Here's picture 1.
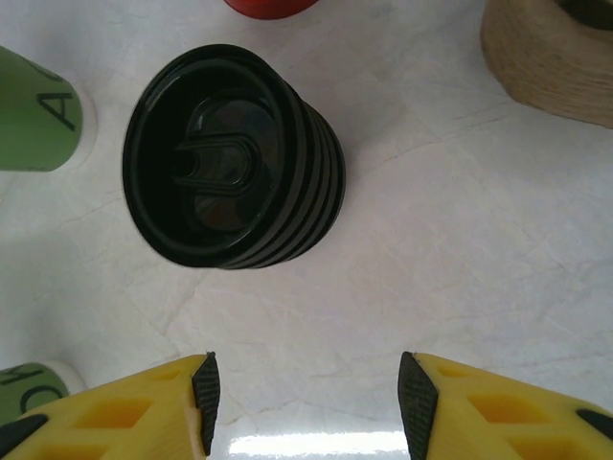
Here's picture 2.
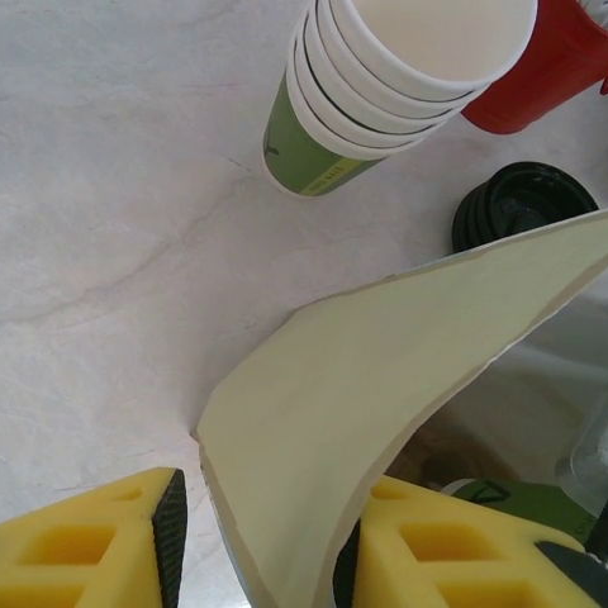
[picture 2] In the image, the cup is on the right.
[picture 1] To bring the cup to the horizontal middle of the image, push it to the right.
